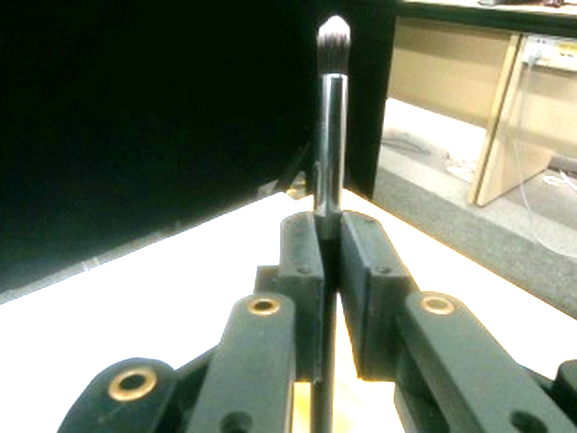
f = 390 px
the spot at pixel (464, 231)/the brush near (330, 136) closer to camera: The brush near (330, 136).
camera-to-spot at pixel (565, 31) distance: 121.1 cm.
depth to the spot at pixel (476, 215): 166.7 cm.
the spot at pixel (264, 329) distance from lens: 6.2 cm.
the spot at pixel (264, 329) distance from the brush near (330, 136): 4.2 cm.
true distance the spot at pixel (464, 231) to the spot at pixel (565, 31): 78.1 cm.
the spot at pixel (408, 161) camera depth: 210.8 cm.
